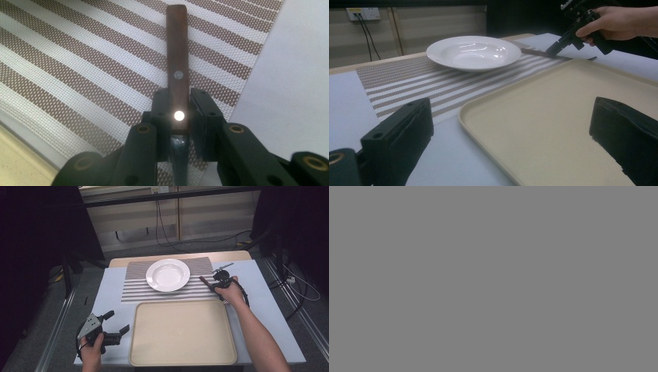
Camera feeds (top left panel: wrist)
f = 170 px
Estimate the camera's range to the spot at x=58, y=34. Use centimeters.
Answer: 13.4 cm
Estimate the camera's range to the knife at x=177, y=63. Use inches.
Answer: 3.7 in
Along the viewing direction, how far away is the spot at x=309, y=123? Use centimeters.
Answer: 10.5 cm
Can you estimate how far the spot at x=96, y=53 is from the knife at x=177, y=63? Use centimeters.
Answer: 6.8 cm
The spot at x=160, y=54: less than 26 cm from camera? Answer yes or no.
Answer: Yes
